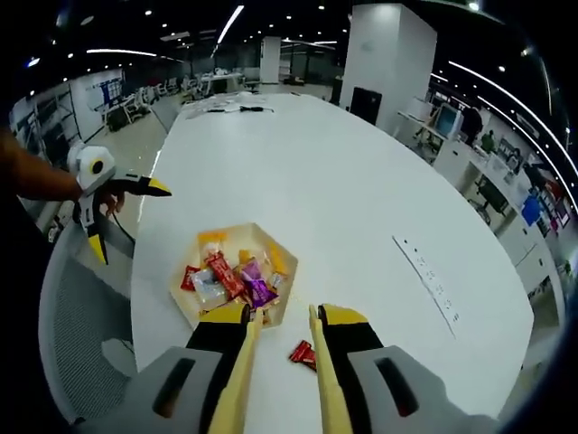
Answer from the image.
Between the spot at pixel column 375, row 153 and the spot at pixel column 317, row 231, the lens is nearest to the spot at pixel column 317, row 231.
In camera coordinates, the spot at pixel column 329, row 198 has a depth of 47.6 cm.
From the lens, the spot at pixel column 401, row 115 is about 188.2 cm away.
The range from the camera to the spot at pixel column 222, row 69 is 428.9 cm.
